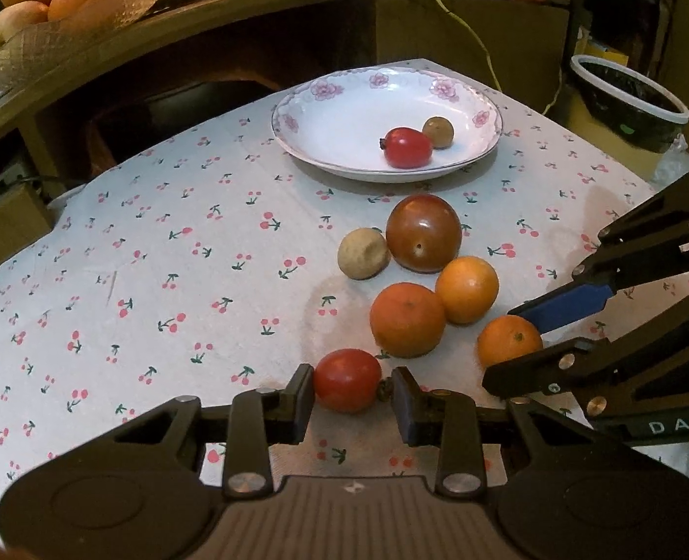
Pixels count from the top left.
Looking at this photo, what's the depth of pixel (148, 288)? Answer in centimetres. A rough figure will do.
21 centimetres.
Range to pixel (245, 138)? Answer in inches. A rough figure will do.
12 inches.
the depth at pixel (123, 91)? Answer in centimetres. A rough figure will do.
33 centimetres.
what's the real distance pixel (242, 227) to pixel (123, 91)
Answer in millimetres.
283 millimetres.
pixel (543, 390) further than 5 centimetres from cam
Yes.
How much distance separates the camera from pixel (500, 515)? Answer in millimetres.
44 millimetres.
